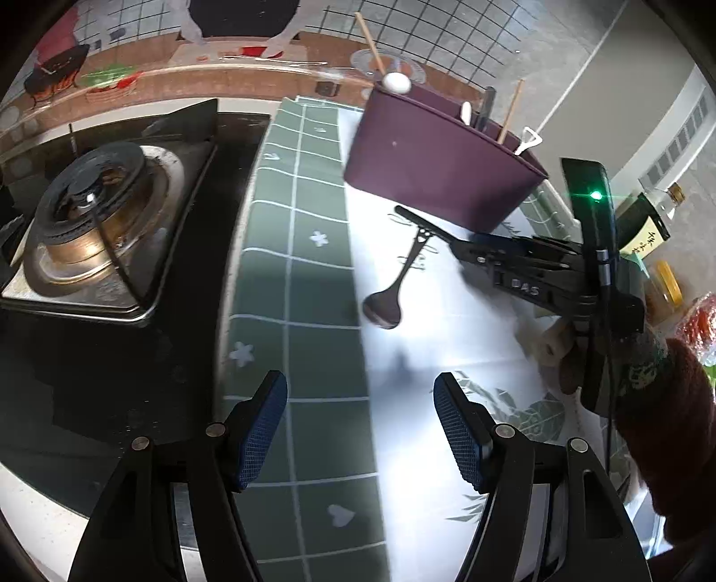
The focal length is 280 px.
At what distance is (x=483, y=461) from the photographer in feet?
0.21

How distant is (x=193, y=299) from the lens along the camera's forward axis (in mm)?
148

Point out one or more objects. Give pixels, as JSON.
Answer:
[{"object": "gas stove burner", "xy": [86, 218]}]

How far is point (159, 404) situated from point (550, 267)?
0.27 meters

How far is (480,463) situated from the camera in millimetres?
64

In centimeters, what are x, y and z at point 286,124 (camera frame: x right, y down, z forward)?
(-8.7, -21.3, 27.2)

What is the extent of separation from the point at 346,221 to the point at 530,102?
44.6cm

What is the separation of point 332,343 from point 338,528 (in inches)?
4.46

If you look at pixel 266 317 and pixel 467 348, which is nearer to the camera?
pixel 266 317

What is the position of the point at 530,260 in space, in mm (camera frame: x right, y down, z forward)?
(129, -31, 176)

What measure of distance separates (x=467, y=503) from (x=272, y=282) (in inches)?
7.91

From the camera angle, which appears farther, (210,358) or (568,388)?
(568,388)

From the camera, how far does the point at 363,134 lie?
7.99 inches

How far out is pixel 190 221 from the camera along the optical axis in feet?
0.56

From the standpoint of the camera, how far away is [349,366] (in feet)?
0.54

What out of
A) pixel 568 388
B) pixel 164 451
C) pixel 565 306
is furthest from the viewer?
pixel 568 388

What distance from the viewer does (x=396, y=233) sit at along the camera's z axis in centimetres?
23.8

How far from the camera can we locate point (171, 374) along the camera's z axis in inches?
4.86
